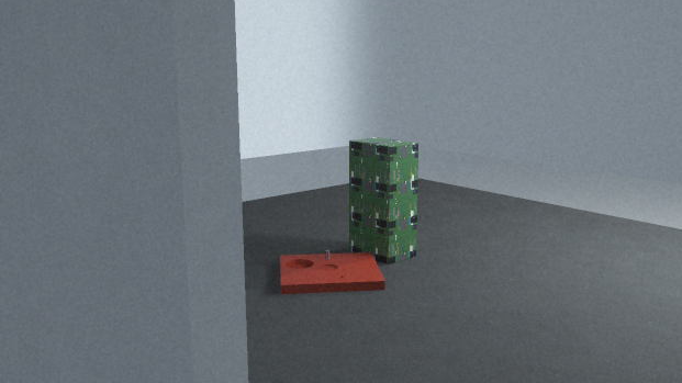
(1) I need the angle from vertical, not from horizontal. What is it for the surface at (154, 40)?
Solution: ~0°
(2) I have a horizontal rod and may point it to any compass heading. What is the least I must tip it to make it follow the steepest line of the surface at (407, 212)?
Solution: ~90°
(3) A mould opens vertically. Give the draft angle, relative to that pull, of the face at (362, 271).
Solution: ~90°
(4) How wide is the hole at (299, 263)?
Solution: ~4.8 cm
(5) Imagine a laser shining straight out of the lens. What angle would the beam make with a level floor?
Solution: ~12°
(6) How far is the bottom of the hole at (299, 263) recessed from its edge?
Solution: ~0.9 cm
